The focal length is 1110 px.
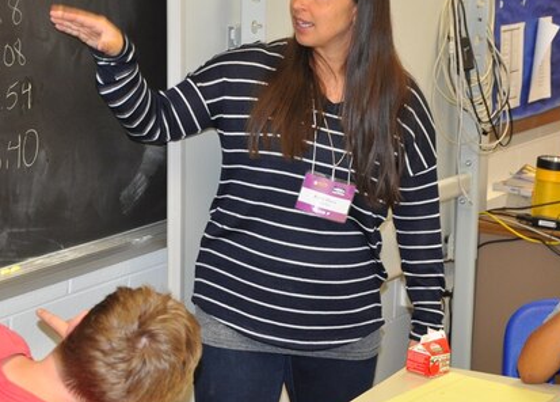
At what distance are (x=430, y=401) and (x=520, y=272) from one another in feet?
5.95

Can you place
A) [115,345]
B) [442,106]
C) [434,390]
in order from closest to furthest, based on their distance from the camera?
[115,345] → [434,390] → [442,106]

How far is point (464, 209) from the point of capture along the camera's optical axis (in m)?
3.91

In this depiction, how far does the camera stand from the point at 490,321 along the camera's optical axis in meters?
3.99

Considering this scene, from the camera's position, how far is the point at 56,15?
7.07ft

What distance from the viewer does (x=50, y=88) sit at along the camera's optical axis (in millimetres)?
2358

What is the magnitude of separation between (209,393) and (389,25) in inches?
35.5

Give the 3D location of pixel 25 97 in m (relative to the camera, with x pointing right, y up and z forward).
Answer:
(-0.52, 0.21, 2.29)

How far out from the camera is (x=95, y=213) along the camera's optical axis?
8.40ft

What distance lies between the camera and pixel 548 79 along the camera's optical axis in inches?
188

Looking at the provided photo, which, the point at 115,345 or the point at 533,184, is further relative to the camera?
the point at 533,184

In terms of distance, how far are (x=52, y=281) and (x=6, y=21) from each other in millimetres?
566

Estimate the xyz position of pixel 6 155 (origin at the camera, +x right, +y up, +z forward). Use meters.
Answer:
(-0.55, 0.09, 2.27)

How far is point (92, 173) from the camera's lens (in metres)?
2.53

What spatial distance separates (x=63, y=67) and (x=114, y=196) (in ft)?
1.19

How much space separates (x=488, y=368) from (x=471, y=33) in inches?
47.5

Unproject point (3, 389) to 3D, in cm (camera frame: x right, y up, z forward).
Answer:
(-37, -25, 150)

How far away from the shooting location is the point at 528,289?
383 centimetres

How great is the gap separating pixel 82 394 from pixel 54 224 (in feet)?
3.24

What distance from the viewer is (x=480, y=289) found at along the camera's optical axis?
3.98 m

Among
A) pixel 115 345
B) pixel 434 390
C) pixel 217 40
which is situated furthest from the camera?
pixel 217 40

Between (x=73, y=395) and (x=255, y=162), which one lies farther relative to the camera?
(x=255, y=162)
